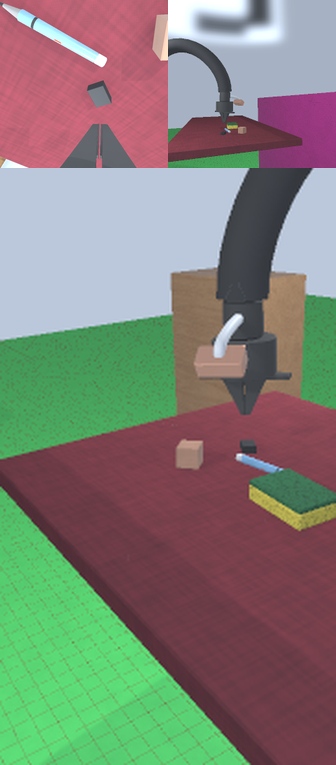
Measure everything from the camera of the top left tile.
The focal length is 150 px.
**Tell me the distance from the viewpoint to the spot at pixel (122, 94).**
About 16.9 cm from the camera.

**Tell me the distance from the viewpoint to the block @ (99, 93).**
About 15.9 cm from the camera.

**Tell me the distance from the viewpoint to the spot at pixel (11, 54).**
About 16.4 cm from the camera.

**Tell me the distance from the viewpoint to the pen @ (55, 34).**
About 13.4 cm from the camera.

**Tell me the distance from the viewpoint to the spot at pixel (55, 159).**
About 26.1 cm from the camera.

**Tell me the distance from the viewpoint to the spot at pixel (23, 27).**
About 14.6 cm from the camera.

